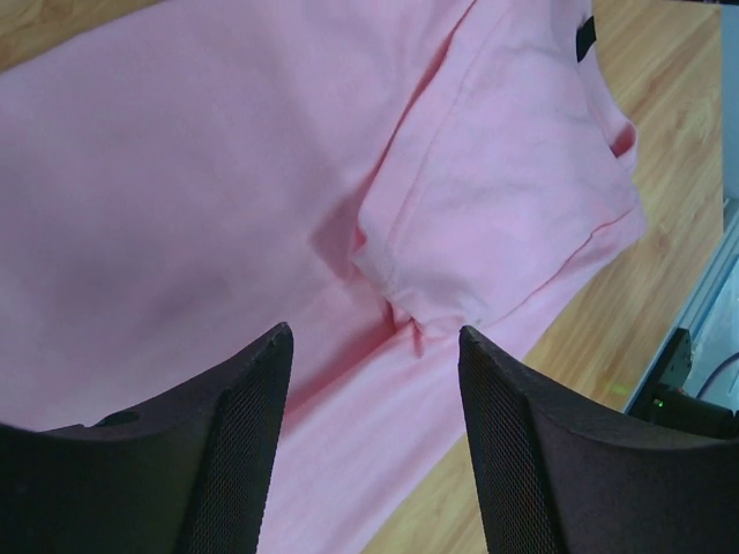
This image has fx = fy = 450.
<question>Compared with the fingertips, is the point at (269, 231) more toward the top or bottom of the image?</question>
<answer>Top.</answer>
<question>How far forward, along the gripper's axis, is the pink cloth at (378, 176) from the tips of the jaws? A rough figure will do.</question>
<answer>3 inches.</answer>
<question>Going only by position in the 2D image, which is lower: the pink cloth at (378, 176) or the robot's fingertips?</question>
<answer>The robot's fingertips.</answer>
